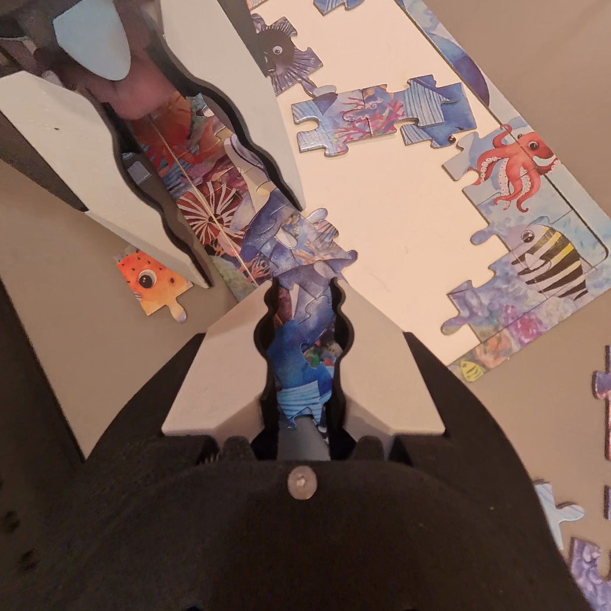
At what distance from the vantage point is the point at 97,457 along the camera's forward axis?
5.6 centimetres

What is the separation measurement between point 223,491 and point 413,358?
64 mm

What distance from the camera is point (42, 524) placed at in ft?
0.432

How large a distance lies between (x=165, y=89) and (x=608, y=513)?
0.324 meters

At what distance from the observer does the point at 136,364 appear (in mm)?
157

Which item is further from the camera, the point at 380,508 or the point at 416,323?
the point at 416,323

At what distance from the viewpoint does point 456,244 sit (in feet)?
0.523

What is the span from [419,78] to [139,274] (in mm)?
225

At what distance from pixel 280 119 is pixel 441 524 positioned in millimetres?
153

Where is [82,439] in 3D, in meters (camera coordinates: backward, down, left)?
(-0.153, 0.080, 0.133)

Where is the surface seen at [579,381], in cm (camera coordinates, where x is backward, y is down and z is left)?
(-14.8, 4.4, -15.8)

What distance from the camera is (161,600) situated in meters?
0.037

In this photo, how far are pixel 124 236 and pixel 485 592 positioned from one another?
15.3cm

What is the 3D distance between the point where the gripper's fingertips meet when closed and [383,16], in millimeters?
195

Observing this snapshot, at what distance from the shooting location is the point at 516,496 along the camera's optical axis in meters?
0.051

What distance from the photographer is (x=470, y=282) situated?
15.5cm

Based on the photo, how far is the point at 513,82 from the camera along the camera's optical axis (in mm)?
169

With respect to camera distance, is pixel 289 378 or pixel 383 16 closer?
pixel 289 378

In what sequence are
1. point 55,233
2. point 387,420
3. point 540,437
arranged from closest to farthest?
point 387,420 → point 540,437 → point 55,233

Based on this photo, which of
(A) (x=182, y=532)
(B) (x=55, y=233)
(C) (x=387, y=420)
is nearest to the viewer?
(A) (x=182, y=532)

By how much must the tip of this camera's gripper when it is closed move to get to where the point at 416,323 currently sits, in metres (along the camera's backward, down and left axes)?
(-0.002, 0.026, -0.066)

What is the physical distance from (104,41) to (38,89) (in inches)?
1.52

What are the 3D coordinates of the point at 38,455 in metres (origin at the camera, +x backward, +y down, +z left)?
(-0.140, 0.082, 0.146)

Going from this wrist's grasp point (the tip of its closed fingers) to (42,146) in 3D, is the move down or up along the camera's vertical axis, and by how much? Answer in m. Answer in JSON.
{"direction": "up", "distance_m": 0.041}

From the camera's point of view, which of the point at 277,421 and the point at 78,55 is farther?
the point at 277,421

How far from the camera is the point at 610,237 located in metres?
0.156

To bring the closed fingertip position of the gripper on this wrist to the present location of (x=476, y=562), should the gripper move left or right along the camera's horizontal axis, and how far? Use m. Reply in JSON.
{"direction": "right", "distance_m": 0.026}
